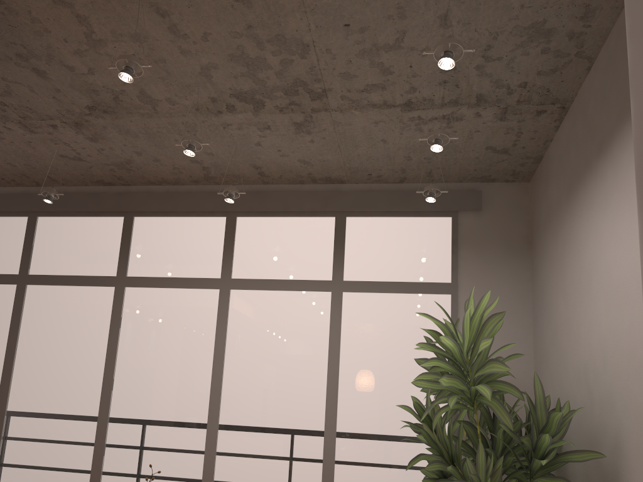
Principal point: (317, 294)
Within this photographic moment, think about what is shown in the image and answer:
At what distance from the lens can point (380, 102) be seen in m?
3.67

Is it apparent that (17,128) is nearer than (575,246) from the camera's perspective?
No

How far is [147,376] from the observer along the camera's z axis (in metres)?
4.95

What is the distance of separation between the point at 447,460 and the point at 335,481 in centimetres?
166

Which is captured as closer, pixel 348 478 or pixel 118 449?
pixel 348 478

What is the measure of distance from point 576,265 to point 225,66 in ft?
8.08

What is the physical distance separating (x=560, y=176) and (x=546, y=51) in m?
0.99

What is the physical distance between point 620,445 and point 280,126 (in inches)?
116

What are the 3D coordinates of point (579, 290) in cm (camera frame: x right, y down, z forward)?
(157, -3, 331)

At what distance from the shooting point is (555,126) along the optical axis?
384 cm

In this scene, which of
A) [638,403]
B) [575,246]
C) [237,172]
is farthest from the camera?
[237,172]

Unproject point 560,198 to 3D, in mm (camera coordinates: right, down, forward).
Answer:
(1661, -662, 3787)

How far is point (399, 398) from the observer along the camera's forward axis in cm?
457

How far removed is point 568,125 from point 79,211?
4.35m

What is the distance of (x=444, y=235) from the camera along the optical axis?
4.79 m

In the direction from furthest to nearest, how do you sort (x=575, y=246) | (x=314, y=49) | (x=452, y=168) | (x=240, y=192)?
(x=452, y=168), (x=240, y=192), (x=575, y=246), (x=314, y=49)

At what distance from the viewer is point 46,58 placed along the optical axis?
340 centimetres

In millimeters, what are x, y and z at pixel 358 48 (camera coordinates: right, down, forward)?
(235, -1393, 3134)

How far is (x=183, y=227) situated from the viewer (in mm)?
5195

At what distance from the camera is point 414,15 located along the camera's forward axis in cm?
285

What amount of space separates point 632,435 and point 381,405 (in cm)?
228

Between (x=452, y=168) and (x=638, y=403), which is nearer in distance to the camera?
(x=638, y=403)

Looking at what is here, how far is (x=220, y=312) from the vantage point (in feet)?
16.3
